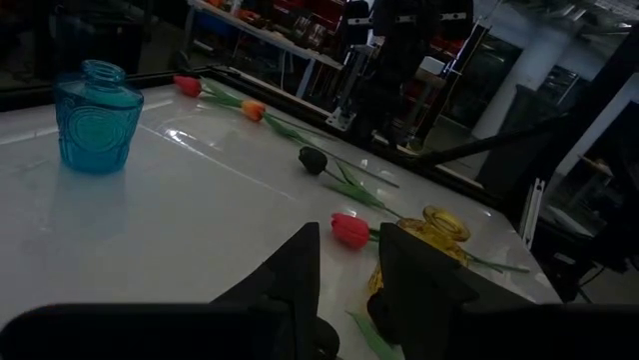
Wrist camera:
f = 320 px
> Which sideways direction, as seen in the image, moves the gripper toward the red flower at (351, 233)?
right
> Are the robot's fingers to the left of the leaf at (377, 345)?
yep
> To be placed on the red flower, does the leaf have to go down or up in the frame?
up
